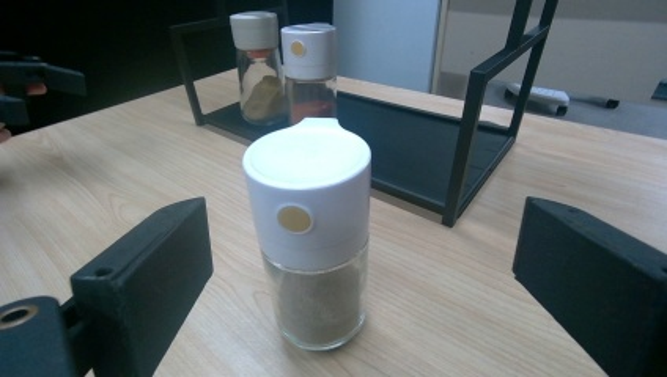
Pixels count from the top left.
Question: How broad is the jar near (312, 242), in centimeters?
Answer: 5.2 centimeters

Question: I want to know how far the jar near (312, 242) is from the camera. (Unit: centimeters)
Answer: 14.6 centimeters

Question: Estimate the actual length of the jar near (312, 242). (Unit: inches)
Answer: 5.2 inches

